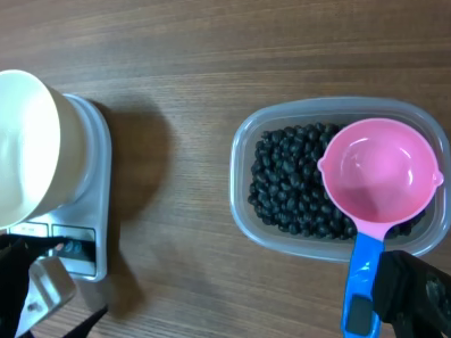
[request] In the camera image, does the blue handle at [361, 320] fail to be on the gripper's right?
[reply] No
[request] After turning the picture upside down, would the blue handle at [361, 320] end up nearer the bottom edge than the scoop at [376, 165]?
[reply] No
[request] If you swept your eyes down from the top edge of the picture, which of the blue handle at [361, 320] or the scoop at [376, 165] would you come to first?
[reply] The scoop
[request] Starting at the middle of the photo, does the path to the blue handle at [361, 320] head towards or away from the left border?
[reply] Away from
